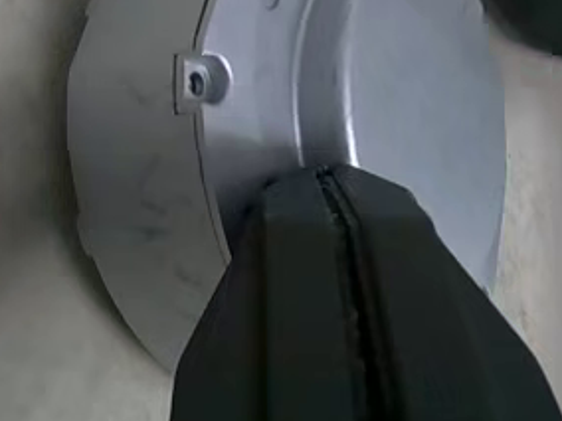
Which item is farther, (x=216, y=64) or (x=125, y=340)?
(x=125, y=340)

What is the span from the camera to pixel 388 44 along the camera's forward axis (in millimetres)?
120

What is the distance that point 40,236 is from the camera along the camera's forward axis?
4.56 inches

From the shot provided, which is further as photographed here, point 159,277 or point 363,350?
point 159,277

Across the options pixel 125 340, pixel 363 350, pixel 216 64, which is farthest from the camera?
pixel 125 340

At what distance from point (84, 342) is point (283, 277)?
0.200 feet

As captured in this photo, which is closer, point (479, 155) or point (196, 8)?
point (196, 8)

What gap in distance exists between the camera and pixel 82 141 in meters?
0.108

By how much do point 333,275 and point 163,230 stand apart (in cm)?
3.6

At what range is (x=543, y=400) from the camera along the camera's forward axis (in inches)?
2.60

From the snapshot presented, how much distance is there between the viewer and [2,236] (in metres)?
0.111

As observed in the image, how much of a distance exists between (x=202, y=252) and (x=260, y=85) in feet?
0.075

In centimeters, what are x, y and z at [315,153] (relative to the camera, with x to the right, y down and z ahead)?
(0.5, -0.8, 10.7)

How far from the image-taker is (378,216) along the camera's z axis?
79 mm

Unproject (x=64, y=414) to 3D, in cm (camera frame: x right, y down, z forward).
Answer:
(-3.2, 3.0, 11.9)

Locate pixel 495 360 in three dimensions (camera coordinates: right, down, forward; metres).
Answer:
(0.017, 0.012, 0.067)

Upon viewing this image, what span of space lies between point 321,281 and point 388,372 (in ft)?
0.035

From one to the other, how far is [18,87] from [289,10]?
42 mm

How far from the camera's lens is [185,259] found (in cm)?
10.1

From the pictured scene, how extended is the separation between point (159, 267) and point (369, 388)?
46mm

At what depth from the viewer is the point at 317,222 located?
0.079 m

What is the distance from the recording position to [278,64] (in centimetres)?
10.5

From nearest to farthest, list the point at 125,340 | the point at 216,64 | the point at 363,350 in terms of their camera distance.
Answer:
the point at 363,350 → the point at 216,64 → the point at 125,340
